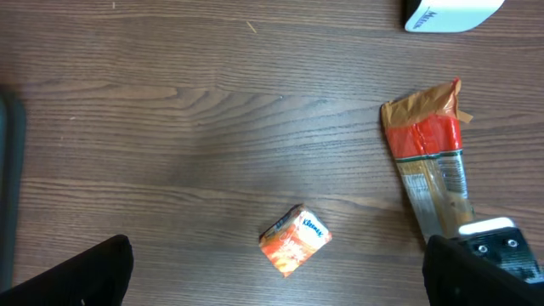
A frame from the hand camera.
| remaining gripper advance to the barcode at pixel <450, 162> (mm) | 185 |
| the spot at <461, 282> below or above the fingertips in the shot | below |
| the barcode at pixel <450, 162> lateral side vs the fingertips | right |
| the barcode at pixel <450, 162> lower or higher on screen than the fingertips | higher |
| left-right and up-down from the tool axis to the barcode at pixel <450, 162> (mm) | right: 187; down: 63 |
